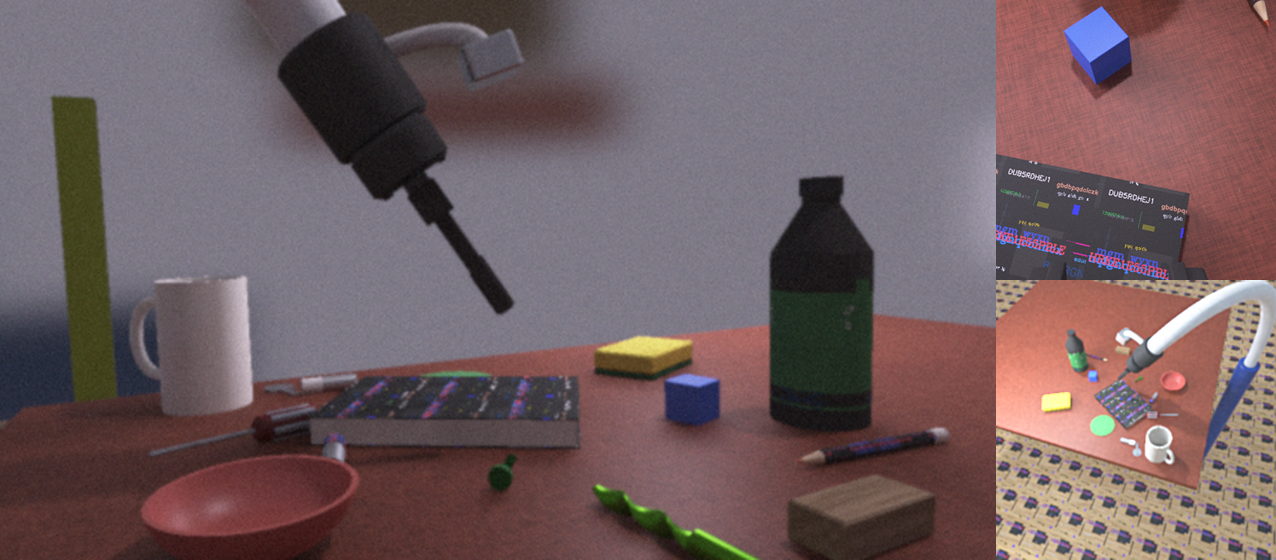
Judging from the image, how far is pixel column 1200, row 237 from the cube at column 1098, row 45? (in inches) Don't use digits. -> five inches
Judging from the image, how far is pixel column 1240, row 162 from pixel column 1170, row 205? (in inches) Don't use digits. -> two inches
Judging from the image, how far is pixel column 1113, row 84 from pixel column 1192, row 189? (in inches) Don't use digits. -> three inches
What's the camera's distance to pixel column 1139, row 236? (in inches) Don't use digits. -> nine inches
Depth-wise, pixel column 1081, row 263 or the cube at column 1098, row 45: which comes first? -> pixel column 1081, row 263
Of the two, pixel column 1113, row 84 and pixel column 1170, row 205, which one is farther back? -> pixel column 1113, row 84
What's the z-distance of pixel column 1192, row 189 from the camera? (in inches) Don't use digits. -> ten inches
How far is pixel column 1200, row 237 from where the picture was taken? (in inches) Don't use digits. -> nine inches
